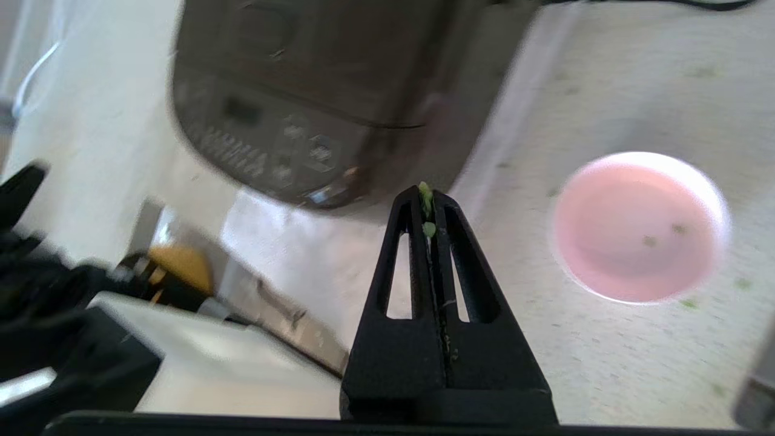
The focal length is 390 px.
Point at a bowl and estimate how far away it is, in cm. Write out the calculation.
Position in the image: (639, 227)
Edge pixels: (641, 152), (641, 304)
Size in the image = 304 - 152 = 152 px
True size ≈ 12.6 cm
Distance from the camera = focal length · true size / size in the image = 390 · 12.6 / 152 = 32.3 cm
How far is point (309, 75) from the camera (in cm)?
25.9
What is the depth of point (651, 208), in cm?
33.4
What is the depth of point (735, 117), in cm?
32.1
